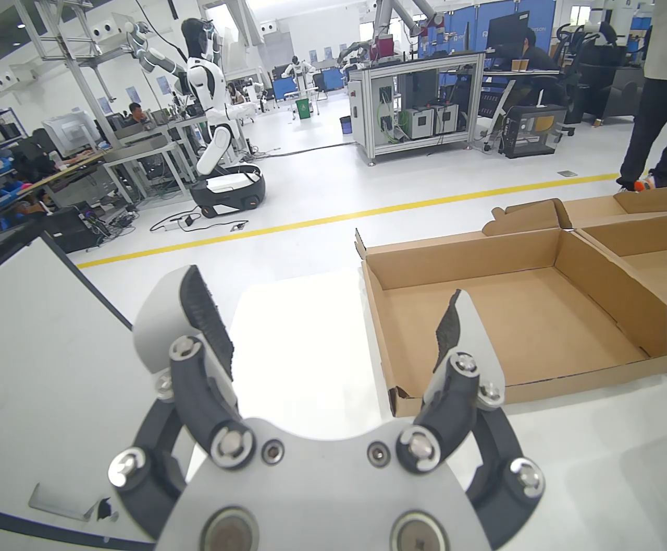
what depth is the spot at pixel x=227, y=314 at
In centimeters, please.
145.9 cm
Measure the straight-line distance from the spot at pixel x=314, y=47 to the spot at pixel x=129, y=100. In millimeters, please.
3826 mm
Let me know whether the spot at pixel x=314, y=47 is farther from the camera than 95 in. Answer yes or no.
yes
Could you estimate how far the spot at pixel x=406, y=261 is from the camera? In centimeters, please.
40.8 cm
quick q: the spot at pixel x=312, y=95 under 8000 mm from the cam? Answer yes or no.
yes
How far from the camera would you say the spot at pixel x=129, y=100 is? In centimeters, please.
372.2 cm
